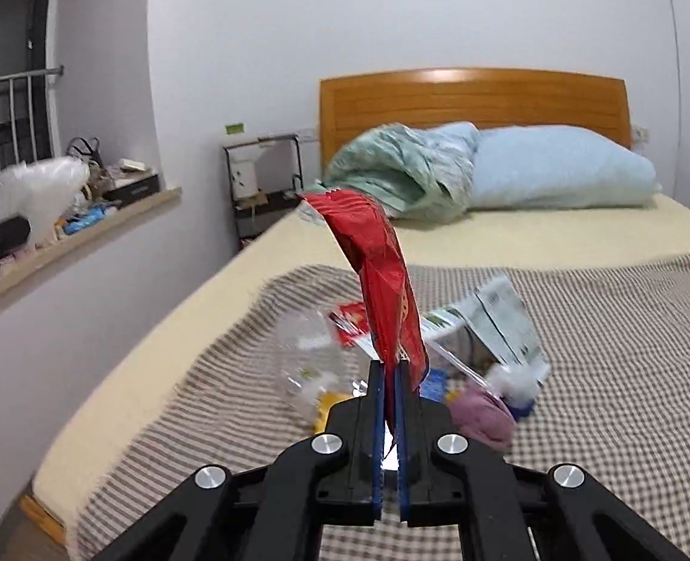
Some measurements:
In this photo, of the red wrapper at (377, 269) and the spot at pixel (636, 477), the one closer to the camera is the red wrapper at (377, 269).
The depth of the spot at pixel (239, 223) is 1966 mm.
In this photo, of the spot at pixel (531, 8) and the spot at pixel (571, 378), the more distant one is the spot at pixel (531, 8).
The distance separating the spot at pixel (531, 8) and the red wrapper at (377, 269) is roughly 2232 mm.
